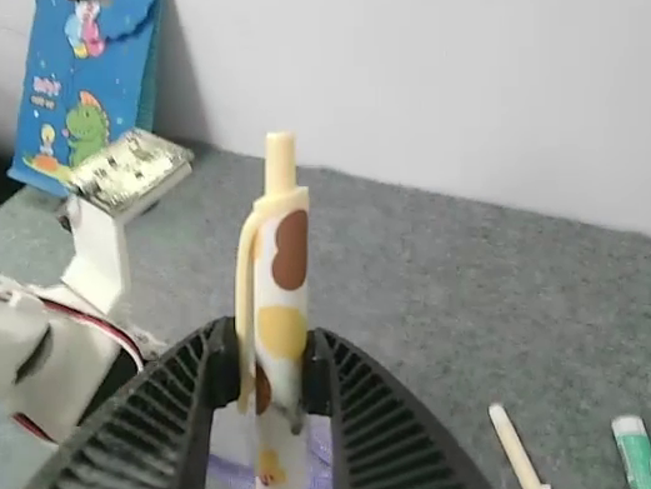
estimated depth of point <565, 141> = 51.6 centimeters
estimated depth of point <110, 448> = 8.5 centimeters
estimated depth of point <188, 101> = 70.5 centimeters
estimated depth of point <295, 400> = 12.3 centimeters
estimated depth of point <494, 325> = 48.3 centimeters
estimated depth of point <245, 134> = 69.7 centimeters
